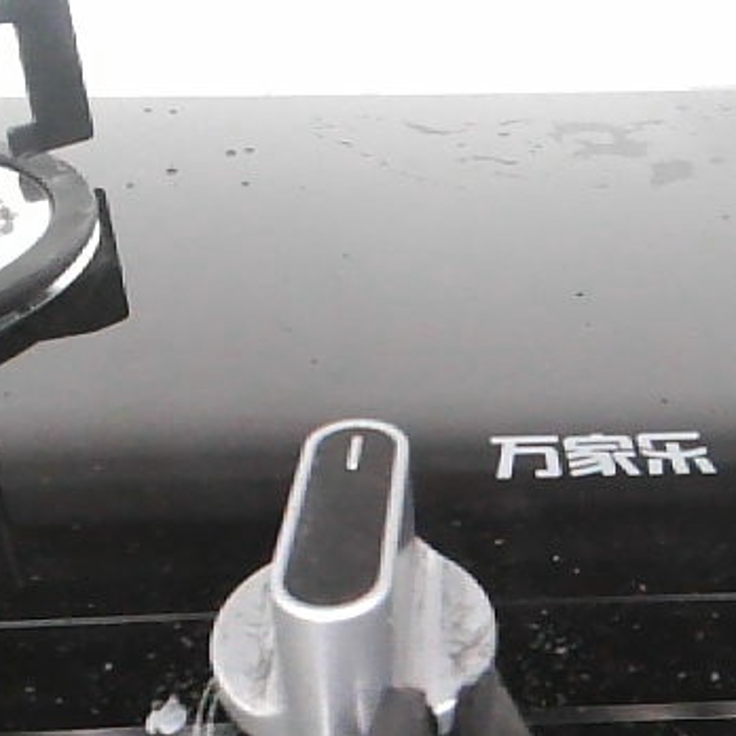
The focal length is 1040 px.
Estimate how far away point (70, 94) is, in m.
0.35
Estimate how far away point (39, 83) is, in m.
0.34
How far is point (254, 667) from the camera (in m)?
0.15
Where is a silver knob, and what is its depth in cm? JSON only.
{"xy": [356, 612], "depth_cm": 12.8}
